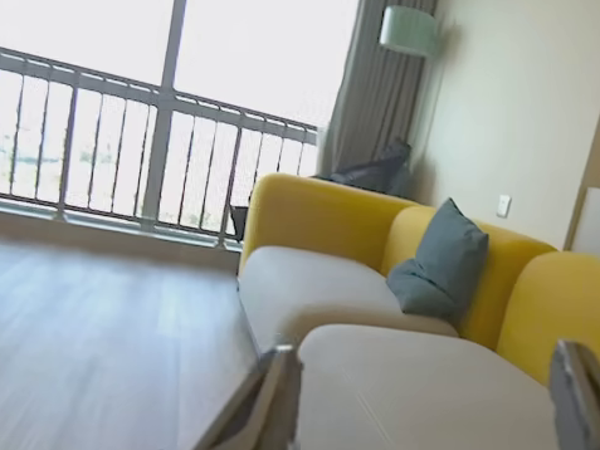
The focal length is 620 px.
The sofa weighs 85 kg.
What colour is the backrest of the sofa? The backrest of the sofa is yellow.
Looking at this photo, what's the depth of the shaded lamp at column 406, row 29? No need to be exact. 3.3 m
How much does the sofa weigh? The sofa weighs 85 kg.
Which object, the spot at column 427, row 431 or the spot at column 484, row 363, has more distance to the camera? The spot at column 484, row 363
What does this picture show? It shows a bright room with a two-tone sofa, a cushion, a lamp and a large window with a railing, seen from between two gripper fingers.
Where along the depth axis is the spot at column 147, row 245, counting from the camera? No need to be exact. 3.5 m
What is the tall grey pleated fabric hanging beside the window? It is a curtain.
